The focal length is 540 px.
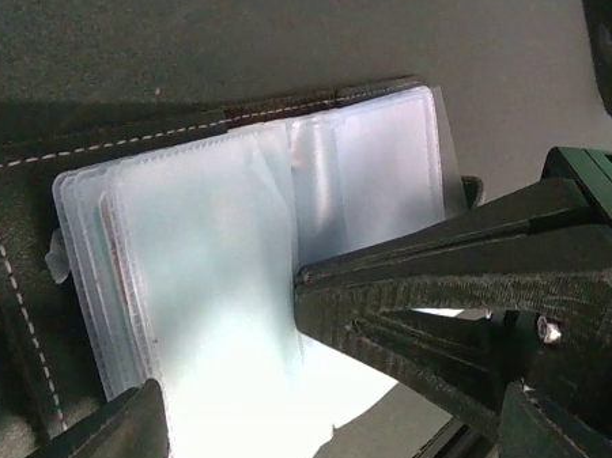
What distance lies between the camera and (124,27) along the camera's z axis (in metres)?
0.111

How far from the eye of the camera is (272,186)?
5.28 inches

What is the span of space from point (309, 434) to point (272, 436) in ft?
0.051

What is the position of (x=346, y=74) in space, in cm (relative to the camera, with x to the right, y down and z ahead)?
(1.3, -4.8, 16.6)

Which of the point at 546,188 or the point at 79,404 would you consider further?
the point at 546,188

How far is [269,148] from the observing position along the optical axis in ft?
0.436

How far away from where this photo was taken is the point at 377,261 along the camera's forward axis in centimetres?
13.4

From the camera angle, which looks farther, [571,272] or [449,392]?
[449,392]

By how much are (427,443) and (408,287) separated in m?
0.132

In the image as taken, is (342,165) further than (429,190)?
No

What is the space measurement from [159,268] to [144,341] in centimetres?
1.5

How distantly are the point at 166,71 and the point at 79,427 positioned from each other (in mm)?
77

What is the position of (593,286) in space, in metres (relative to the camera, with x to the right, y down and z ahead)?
(0.059, 0.012, 0.106)

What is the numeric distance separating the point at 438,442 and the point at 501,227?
15.4 cm

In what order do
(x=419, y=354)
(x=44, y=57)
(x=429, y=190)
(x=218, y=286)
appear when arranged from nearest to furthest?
(x=44, y=57)
(x=218, y=286)
(x=419, y=354)
(x=429, y=190)

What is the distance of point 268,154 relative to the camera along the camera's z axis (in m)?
0.133

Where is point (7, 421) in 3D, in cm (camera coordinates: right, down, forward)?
(-5.5, 3.5, 9.9)

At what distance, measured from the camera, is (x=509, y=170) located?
0.273 metres

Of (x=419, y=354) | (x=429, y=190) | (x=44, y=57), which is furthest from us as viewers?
(x=429, y=190)

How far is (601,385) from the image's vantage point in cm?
11.6

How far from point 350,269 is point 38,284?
0.229 feet

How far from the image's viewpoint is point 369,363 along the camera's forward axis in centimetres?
14.2

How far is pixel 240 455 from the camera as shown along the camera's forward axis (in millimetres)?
132
